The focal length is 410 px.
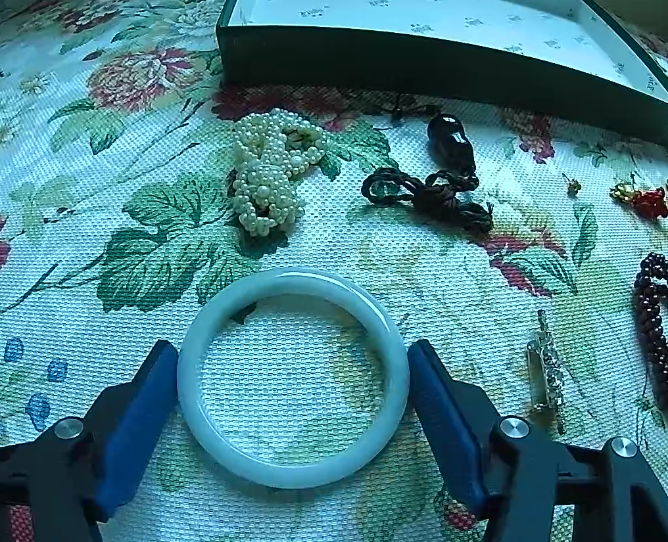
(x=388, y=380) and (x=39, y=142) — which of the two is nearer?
(x=388, y=380)

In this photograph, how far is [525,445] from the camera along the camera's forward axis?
7.1 cm

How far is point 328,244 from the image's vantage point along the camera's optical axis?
0.487ft

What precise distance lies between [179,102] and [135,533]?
0.191 m

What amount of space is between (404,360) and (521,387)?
46 millimetres

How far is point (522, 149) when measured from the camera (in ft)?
0.619

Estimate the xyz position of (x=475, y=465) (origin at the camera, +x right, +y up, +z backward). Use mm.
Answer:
(28, -38, -70)

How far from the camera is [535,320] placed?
140 millimetres

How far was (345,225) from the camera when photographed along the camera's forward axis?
6.04 inches

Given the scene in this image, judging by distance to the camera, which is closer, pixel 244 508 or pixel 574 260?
pixel 244 508

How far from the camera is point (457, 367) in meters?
0.129

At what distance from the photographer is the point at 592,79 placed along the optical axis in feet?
0.587

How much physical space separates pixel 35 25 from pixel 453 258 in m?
0.387

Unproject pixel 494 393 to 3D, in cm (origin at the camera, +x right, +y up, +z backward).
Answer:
(5.5, -4.2, -12.5)

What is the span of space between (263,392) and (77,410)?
0.063 meters

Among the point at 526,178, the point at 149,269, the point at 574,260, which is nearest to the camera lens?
the point at 149,269

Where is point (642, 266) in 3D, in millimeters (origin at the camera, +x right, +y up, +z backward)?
(152, -1, -157)

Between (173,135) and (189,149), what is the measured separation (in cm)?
1.4

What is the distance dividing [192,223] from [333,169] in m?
0.063

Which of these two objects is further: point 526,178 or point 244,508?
point 526,178

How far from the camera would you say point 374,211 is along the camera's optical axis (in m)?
0.158

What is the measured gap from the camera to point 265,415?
11.6cm

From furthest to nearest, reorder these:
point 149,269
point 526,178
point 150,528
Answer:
point 526,178 → point 149,269 → point 150,528
